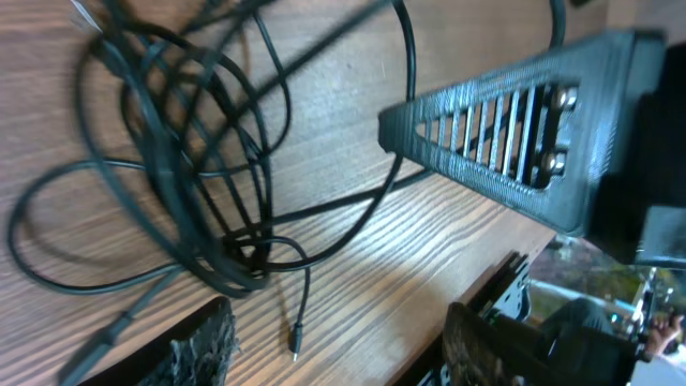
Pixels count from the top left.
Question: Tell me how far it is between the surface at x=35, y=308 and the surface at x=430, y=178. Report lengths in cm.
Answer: Somewhere around 30 centimetres.

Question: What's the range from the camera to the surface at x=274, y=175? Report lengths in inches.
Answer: That's 9 inches.

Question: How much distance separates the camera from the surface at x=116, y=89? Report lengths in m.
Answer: Roughly 0.16 metres from the viewpoint.

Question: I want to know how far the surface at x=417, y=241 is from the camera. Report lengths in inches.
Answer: Depth: 13 inches.

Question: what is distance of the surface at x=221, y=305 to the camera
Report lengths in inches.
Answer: About 3 inches from the camera.

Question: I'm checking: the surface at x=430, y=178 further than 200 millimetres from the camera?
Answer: yes

